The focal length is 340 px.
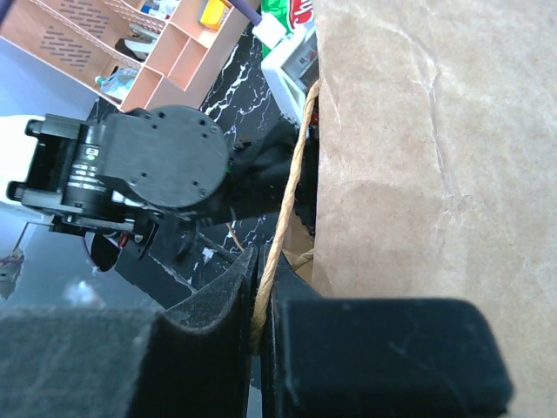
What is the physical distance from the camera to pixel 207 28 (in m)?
0.584

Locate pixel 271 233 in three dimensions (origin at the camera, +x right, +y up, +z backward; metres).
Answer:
(-0.011, -0.029, -0.470)

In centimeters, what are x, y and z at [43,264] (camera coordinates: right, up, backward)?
(-50.9, -11.2, -73.1)

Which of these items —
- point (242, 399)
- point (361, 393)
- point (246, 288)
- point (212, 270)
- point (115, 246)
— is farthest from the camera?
point (115, 246)

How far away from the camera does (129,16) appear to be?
26.12 inches

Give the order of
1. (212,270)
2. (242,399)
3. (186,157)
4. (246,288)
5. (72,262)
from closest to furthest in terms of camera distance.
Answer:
(242,399)
(246,288)
(186,157)
(212,270)
(72,262)

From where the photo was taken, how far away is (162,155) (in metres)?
0.175

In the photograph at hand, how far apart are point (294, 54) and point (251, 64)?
1.213ft

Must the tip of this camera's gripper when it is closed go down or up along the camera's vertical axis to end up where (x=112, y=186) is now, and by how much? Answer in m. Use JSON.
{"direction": "up", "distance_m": 0.031}

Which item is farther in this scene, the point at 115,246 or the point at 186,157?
the point at 115,246

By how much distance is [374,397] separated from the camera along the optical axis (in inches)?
1.15

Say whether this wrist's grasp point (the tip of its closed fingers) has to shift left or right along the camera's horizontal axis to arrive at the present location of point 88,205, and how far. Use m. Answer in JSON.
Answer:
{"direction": "left", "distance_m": 0.118}

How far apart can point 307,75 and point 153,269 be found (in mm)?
444

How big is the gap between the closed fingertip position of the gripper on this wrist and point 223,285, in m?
0.056

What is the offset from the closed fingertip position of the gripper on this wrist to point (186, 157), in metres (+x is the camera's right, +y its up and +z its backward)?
(-0.040, 0.045, -0.027)

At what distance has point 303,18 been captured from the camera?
51.0cm

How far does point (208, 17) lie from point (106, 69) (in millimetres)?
314

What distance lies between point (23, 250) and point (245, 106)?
0.640m

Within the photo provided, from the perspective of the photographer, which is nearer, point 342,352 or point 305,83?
point 342,352

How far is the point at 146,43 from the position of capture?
0.652 meters

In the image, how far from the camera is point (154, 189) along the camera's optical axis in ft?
0.560

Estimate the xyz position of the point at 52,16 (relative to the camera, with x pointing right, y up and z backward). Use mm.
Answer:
(-421, 365, -630)

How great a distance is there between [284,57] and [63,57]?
0.668 m

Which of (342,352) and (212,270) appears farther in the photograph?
(212,270)

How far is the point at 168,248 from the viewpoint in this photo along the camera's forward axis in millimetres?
558

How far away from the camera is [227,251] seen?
50.0 cm

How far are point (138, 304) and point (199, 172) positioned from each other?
464mm
